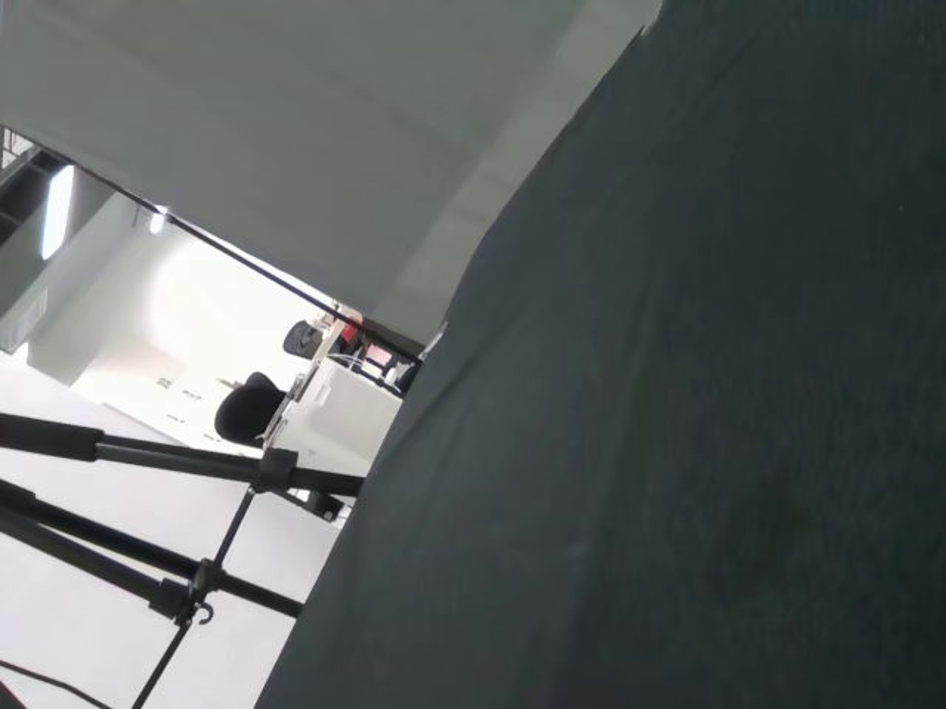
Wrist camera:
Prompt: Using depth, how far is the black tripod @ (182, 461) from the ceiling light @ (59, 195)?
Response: 666.8 cm.

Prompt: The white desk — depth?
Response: 257.1 cm.

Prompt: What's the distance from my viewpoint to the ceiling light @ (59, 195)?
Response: 671.1 cm.

